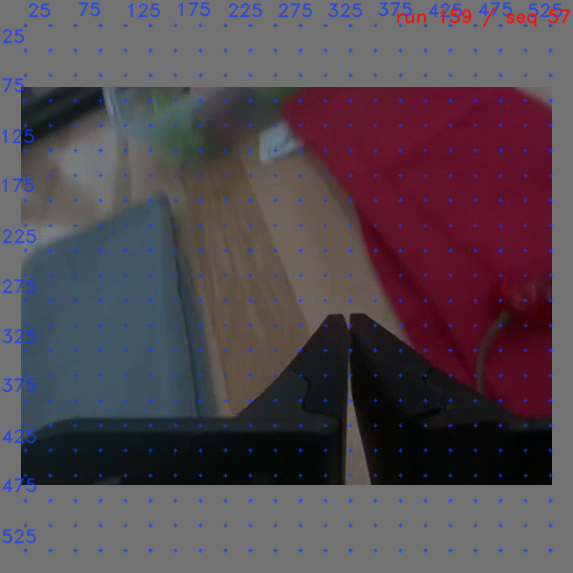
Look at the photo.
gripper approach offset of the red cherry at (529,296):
39mm.
